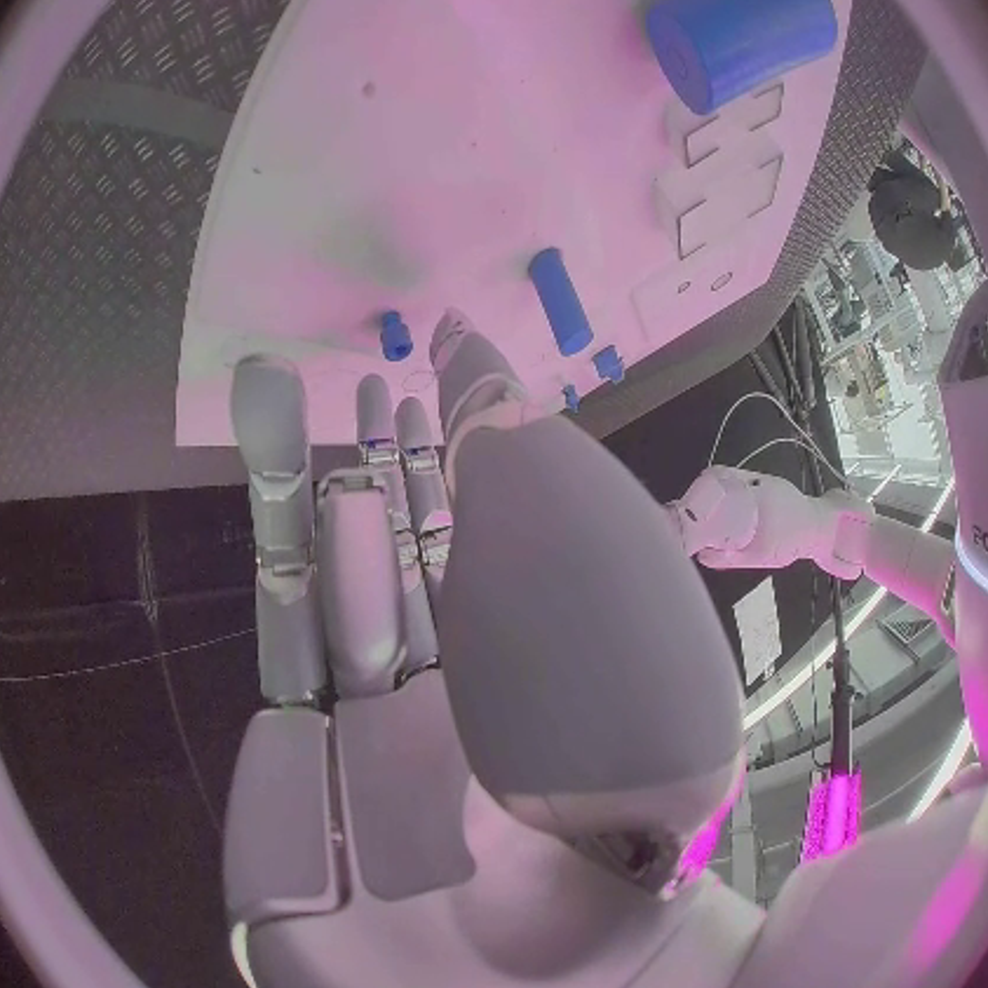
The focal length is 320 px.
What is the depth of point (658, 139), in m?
0.096
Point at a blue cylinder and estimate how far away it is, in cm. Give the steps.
Position in the image: (557, 296)
Edges: (540, 252), (579, 350)
Size in the image = sqrt((579 - 540)^2 + (350 - 252)^2) = 105 px
Real size: about 4.3 cm
Depth = focal length * real size / size in the image = 320 * 4.3 / 105 = 13.1 cm
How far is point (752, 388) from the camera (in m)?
0.635
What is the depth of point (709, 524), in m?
0.320
